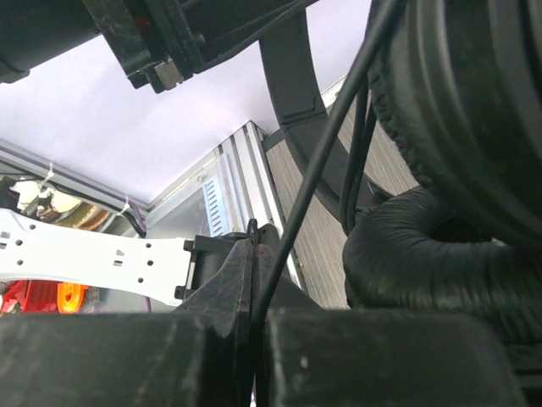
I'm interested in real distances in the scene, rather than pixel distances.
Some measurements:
<question>How far is pixel (69, 354) located from pixel (539, 212)?</question>
<answer>3.1in</answer>
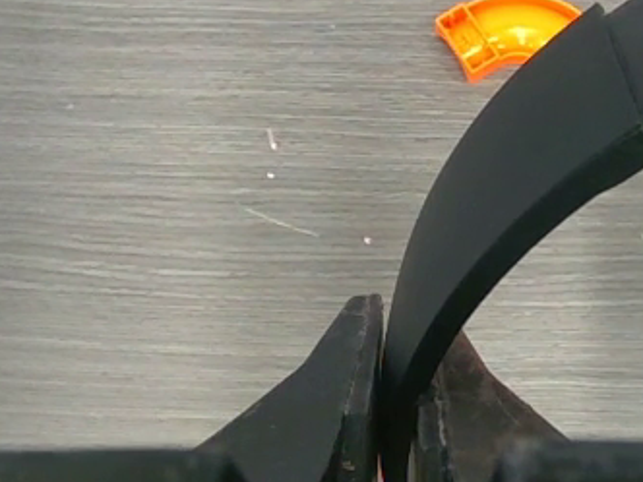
<question>How far is pixel (254, 386) located from pixel (320, 271)?</question>
<answer>2.4in</answer>
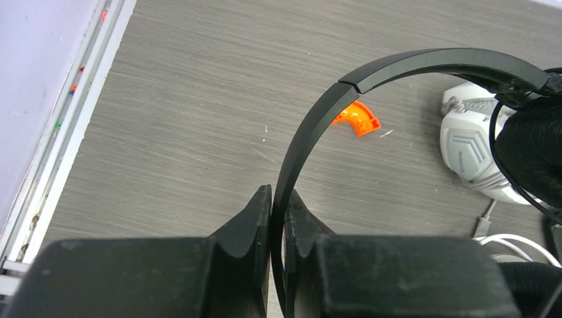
<question>How far is pixel (272, 33) located from pixel (144, 14)?</question>
<answer>7.8in</answer>
